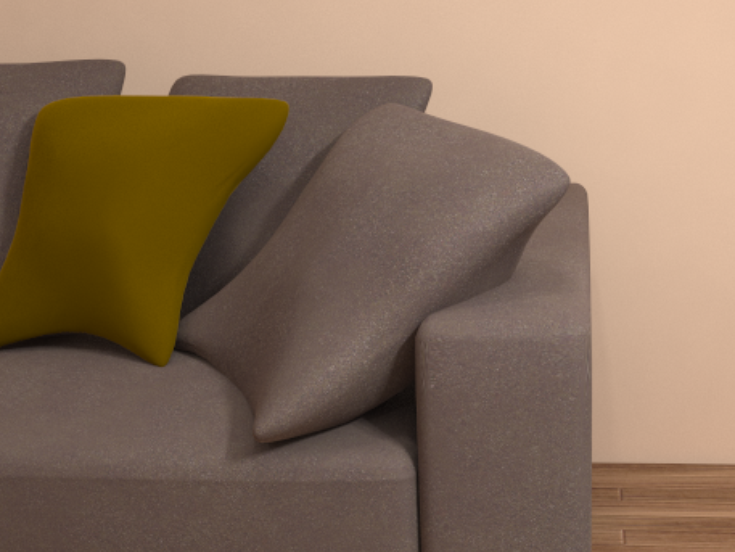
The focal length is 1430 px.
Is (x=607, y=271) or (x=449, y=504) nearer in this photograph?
(x=449, y=504)

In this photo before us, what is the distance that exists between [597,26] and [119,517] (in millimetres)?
1773

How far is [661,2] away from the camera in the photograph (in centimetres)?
341

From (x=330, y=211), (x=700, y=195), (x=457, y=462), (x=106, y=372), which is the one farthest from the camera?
(x=700, y=195)

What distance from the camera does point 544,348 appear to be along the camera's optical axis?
214 centimetres

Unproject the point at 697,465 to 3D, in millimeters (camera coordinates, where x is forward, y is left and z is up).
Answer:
(3636, -822, -478)

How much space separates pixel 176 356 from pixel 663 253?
1.38m

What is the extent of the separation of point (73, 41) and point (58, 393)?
4.49 feet

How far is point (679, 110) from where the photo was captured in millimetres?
3462

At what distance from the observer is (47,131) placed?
2.89 meters

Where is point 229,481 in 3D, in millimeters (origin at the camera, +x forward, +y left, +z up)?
(2249, 220, -328)

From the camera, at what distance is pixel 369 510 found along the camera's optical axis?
7.33 ft

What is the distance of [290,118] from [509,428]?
1.00m

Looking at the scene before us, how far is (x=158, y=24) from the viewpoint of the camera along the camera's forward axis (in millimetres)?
3581

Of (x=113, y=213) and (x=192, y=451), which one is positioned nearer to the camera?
(x=192, y=451)

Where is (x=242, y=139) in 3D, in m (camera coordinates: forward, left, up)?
(2.70, 0.24, 0.26)

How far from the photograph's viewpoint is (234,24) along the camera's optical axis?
356 centimetres

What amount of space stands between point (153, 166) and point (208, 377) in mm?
429

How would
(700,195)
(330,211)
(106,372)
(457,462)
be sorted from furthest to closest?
(700,195)
(106,372)
(330,211)
(457,462)

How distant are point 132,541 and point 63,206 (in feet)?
2.49

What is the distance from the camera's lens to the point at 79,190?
8.99 ft

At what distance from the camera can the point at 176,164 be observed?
2.70 m

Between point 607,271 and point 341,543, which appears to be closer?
point 341,543
